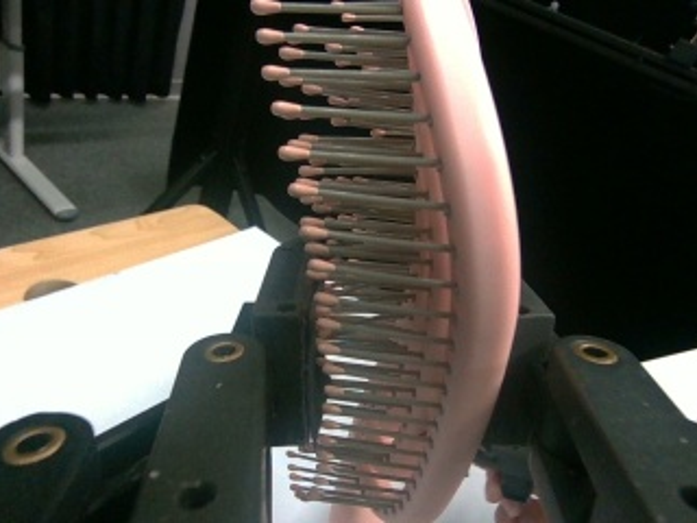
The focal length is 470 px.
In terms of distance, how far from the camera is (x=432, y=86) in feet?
0.212

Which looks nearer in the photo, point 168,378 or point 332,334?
point 332,334

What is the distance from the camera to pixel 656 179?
92.6 centimetres

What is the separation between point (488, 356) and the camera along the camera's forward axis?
0.070m

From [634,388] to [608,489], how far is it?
0.67 inches

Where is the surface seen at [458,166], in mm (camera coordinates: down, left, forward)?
(-13, -15, 64)

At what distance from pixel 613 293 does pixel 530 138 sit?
1.224 ft

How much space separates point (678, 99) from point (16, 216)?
66.70 inches

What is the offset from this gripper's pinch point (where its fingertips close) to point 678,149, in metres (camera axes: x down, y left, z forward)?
(-0.218, -0.612, 0.782)

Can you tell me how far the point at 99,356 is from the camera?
366mm

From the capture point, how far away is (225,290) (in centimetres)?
48.4

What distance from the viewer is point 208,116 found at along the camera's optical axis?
56.85 inches

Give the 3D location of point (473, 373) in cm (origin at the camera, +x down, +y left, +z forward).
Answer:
(1.7, -1.9, 7.1)

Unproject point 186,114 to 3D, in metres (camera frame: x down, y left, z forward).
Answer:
(-0.454, 0.502, 1.446)

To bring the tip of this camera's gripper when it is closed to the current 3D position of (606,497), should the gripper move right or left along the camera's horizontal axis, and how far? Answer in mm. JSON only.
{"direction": "right", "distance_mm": 23}

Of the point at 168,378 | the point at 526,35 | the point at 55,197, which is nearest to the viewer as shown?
the point at 168,378

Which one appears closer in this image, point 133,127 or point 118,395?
point 118,395

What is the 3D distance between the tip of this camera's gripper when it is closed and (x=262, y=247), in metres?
0.472

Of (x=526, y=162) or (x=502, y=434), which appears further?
(x=526, y=162)

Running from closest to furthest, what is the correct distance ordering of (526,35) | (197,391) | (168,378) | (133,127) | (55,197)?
1. (197,391)
2. (168,378)
3. (526,35)
4. (55,197)
5. (133,127)

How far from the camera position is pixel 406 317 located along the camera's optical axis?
3.03 inches

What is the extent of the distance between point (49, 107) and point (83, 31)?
1.187 ft

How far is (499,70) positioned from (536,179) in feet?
0.829

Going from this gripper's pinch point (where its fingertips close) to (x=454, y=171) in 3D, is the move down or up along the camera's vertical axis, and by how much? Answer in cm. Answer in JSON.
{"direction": "up", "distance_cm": 2.0}

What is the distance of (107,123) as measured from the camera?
2.107 m

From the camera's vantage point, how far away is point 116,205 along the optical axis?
1.625 m

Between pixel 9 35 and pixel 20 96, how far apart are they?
7.26 inches
